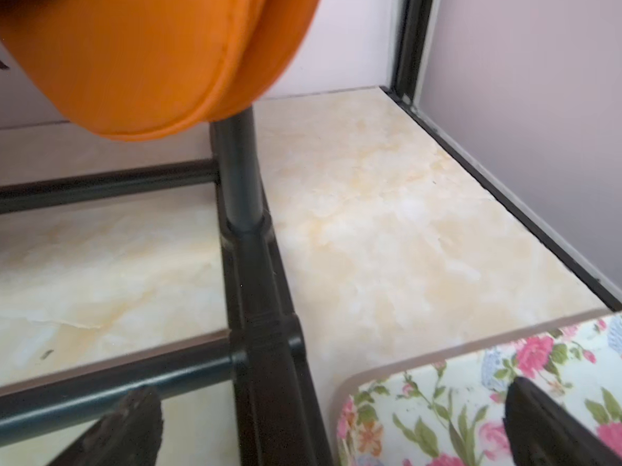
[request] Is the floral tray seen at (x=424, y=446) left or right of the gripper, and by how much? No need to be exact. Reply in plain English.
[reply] Lining my fingers up with the floral tray takes a sideways move of 4 cm right.
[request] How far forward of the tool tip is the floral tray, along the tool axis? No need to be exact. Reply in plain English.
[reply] The floral tray lies ahead of the gripper tips, along the gripper axis, by 4 cm.
